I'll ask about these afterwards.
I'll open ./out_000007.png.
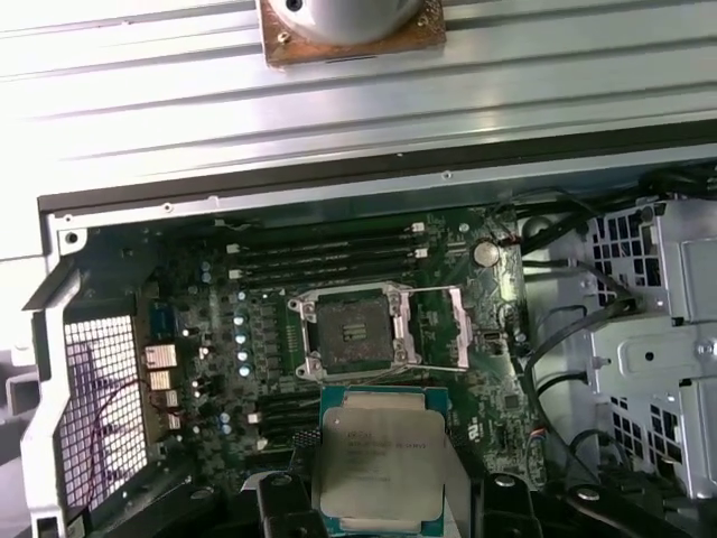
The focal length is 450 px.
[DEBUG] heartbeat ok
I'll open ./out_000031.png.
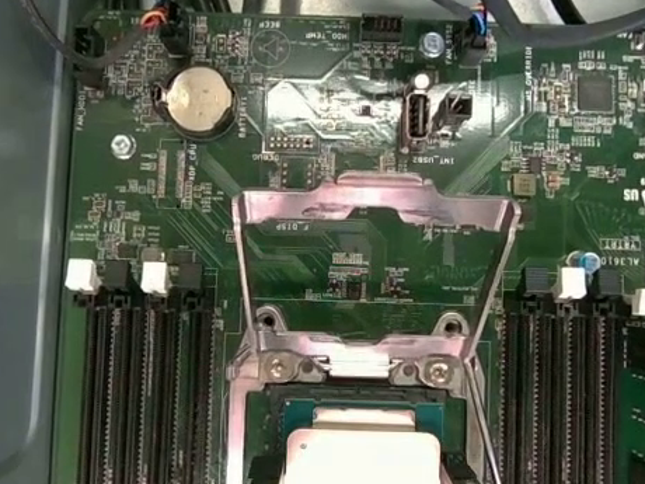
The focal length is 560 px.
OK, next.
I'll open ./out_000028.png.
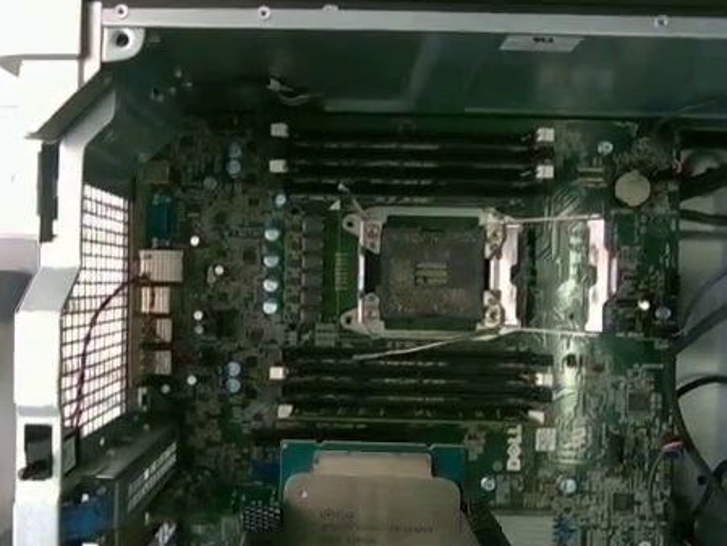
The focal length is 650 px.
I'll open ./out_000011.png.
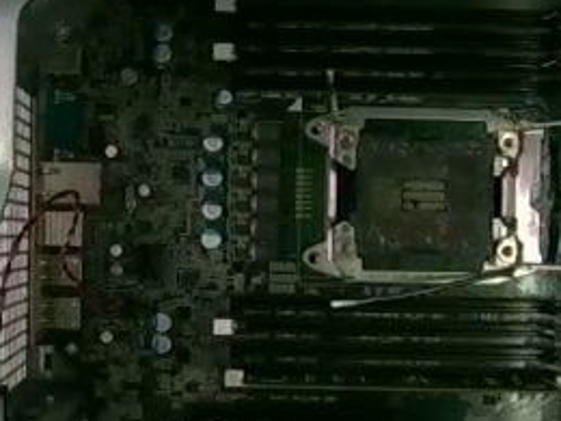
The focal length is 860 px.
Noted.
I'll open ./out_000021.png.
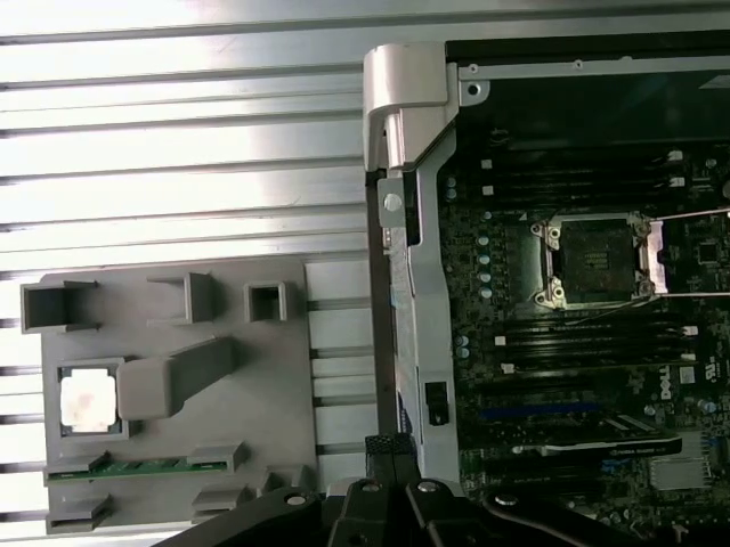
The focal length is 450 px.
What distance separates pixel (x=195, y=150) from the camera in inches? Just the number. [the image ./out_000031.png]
6.8
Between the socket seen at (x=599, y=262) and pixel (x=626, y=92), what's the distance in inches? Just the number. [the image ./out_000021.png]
6.0
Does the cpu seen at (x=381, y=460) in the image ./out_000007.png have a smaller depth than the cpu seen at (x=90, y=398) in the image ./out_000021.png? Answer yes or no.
yes
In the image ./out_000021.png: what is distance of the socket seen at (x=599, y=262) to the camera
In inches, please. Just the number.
14.0
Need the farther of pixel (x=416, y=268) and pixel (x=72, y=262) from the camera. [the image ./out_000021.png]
pixel (x=72, y=262)
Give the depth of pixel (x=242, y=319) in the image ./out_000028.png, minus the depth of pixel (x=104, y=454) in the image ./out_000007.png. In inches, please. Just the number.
3.7
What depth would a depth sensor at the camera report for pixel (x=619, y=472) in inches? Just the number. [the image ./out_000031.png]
6.2
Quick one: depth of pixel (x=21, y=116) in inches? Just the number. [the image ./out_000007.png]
15.4
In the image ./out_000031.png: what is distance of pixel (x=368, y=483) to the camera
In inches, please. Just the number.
5.7
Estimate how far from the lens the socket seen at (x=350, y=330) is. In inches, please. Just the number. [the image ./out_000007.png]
14.3
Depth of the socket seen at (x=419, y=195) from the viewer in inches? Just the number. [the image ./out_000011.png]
14.9
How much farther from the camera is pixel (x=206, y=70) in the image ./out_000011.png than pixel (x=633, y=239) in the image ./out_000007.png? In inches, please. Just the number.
2.2
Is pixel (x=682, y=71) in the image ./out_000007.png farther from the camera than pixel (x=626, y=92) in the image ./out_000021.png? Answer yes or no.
yes
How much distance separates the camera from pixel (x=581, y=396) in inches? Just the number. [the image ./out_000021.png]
14.0
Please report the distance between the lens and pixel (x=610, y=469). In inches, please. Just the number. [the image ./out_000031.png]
6.3
